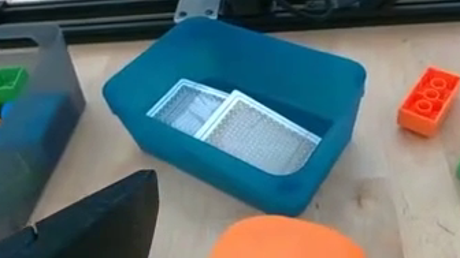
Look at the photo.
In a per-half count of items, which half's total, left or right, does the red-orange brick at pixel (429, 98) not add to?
Left.
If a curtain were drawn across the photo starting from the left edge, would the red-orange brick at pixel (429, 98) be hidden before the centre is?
No.
